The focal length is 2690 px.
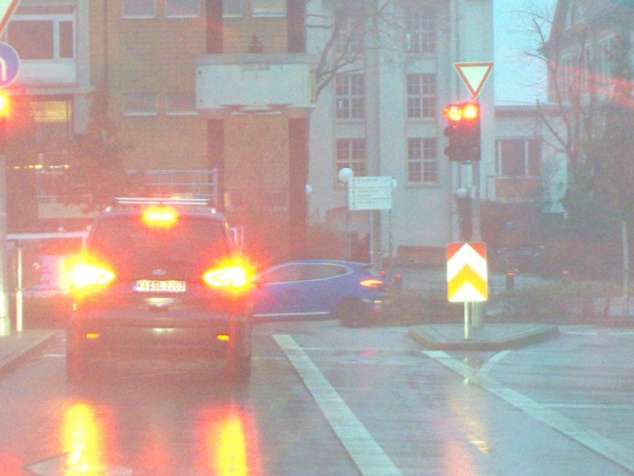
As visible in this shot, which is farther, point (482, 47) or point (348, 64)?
point (482, 47)

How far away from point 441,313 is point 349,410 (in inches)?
68.0

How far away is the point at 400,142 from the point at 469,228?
4.65ft

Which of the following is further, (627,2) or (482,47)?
(482,47)

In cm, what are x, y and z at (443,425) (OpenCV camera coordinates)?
(163, 240, 3474)

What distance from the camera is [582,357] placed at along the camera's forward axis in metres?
34.7

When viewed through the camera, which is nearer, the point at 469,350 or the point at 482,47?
the point at 469,350

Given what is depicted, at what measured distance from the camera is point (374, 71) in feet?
114

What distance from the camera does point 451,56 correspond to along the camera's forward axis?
34794 mm

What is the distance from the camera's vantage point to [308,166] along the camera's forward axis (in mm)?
34867

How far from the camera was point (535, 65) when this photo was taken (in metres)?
37.8

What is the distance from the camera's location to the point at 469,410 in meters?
34.8

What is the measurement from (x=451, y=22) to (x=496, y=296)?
356 centimetres

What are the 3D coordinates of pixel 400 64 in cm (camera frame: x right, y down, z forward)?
(107, -222, 3479)

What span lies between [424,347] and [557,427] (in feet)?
6.54

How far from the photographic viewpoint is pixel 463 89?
34.8m

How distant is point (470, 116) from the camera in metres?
34.7

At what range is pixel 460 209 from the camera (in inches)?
1370

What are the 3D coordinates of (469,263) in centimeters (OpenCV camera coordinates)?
(195, 32, 3454)

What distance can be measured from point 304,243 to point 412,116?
373 cm

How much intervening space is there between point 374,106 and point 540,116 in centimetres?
214
